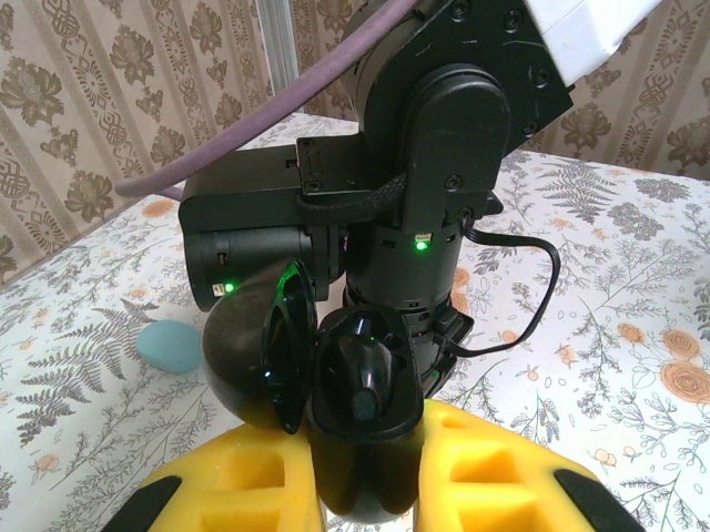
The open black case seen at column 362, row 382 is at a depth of 2.7 inches.
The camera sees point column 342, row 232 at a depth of 7.6 inches.
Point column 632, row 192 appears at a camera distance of 21.4 inches.
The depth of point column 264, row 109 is 5.2 inches.
